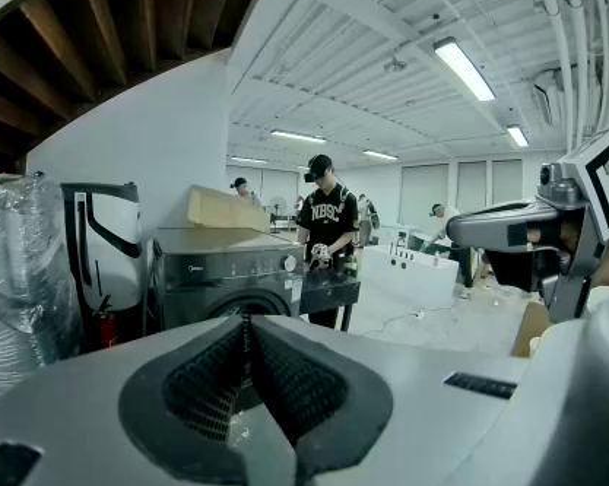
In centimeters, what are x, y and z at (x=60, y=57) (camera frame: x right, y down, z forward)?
(-114.7, -91.1, 41.4)

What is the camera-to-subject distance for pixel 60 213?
0.517m

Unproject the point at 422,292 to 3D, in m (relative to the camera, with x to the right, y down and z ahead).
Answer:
(1.734, 0.738, 3.238)

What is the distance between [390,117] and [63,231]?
4.518m

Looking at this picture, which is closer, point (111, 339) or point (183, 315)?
point (183, 315)

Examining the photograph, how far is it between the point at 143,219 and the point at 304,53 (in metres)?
2.307

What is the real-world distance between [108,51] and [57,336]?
4.998 feet

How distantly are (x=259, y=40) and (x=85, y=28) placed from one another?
4.304 feet

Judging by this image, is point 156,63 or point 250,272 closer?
point 250,272

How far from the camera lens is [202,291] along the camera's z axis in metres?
0.686

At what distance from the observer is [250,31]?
3.940 feet

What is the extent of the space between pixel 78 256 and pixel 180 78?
163.3cm

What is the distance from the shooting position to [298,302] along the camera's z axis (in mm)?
1004

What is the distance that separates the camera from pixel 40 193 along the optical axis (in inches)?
14.84

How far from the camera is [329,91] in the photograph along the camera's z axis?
2.731 metres

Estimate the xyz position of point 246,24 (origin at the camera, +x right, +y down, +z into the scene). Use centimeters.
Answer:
(-32.5, -160.8, 112.4)

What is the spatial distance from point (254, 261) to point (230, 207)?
71.0 cm

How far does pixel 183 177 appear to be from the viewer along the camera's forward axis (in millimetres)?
1594

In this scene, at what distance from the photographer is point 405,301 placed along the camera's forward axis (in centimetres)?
327.5

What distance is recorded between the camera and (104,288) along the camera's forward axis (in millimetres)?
997

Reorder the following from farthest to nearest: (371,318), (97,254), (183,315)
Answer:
1. (371,318)
2. (97,254)
3. (183,315)

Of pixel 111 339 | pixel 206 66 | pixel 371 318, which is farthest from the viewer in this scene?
pixel 371 318
